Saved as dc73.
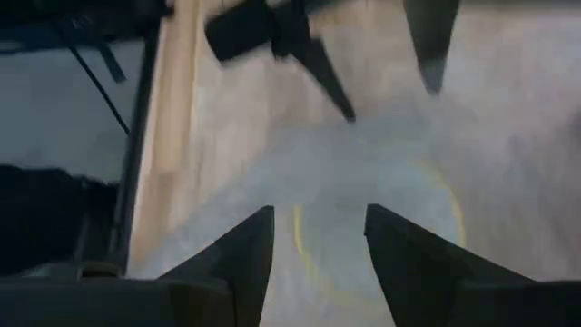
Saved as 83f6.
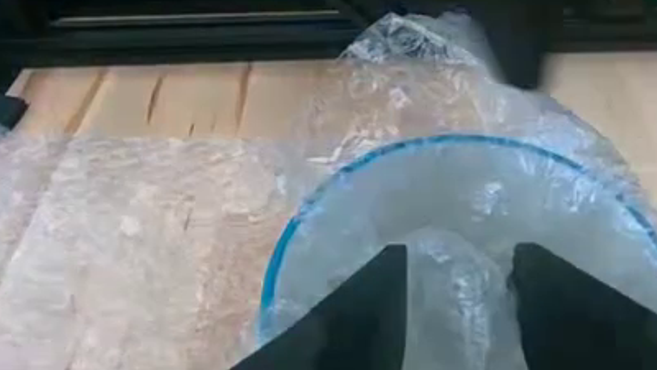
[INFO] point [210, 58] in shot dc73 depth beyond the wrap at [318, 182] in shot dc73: 108 mm
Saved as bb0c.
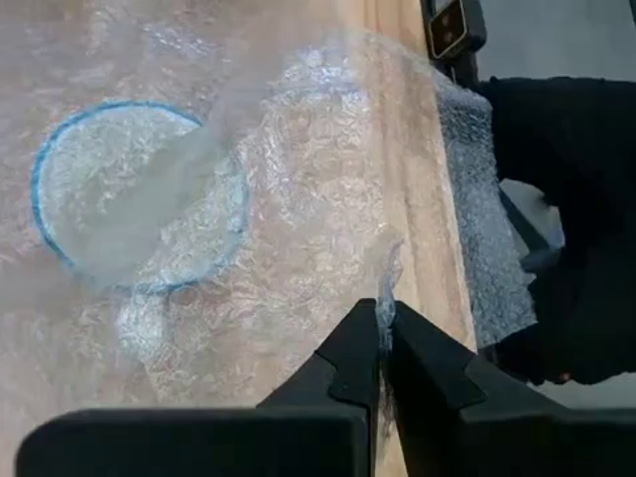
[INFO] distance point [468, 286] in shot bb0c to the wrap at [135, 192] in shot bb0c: 288 mm
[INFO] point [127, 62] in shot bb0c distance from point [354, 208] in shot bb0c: 190 mm
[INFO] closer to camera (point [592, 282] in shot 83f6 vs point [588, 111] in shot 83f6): Point [592, 282] in shot 83f6
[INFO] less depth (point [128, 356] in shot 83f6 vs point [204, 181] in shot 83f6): Point [128, 356] in shot 83f6
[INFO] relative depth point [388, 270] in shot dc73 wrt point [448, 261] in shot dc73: 22 mm
